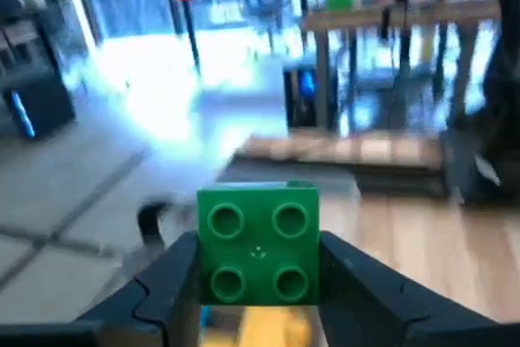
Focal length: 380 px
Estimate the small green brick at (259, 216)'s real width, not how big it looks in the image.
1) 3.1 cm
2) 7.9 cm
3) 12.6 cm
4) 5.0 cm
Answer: 1
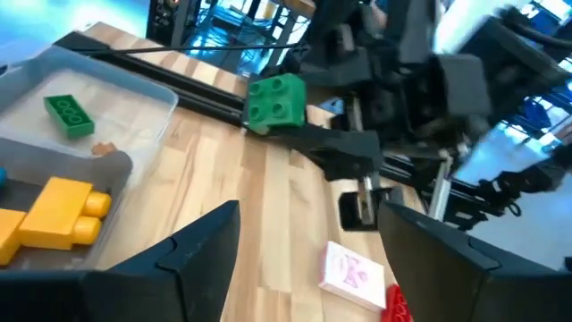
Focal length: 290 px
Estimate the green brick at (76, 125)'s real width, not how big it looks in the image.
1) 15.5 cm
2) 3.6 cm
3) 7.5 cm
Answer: 2
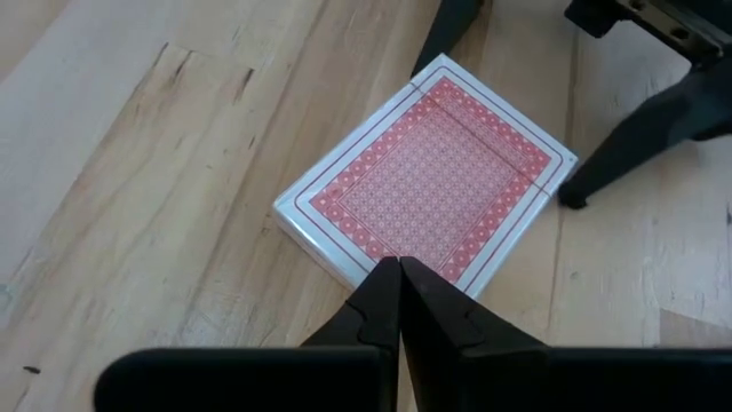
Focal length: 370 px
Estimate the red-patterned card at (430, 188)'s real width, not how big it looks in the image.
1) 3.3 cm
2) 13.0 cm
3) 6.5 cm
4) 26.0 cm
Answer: 3
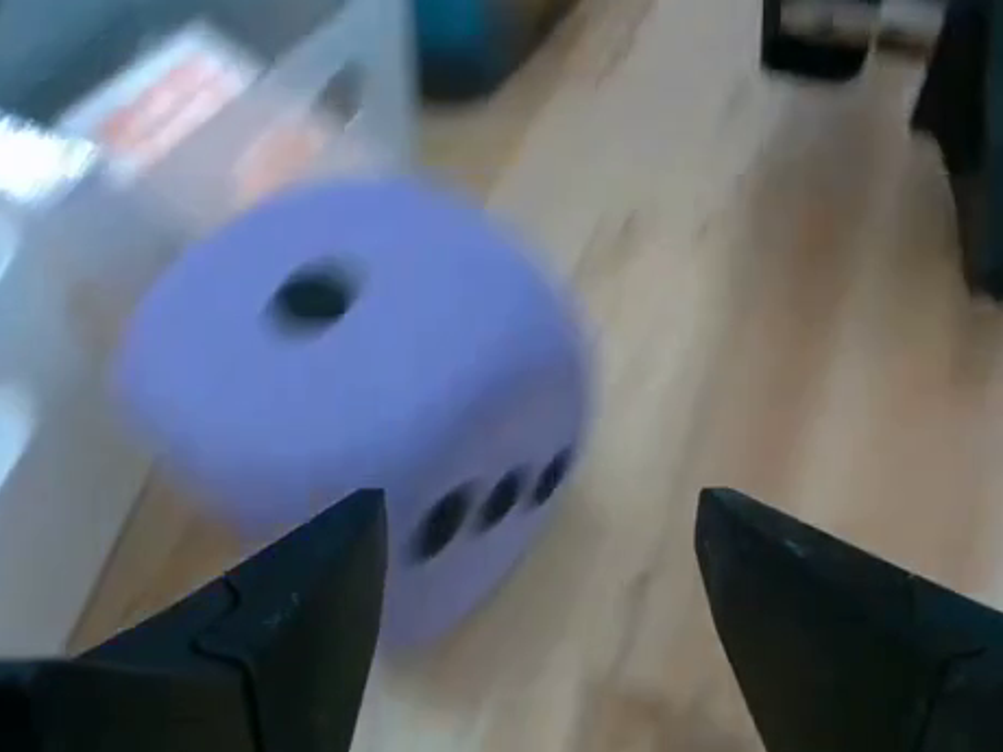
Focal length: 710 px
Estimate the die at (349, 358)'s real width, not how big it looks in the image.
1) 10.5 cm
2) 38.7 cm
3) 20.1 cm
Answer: 1
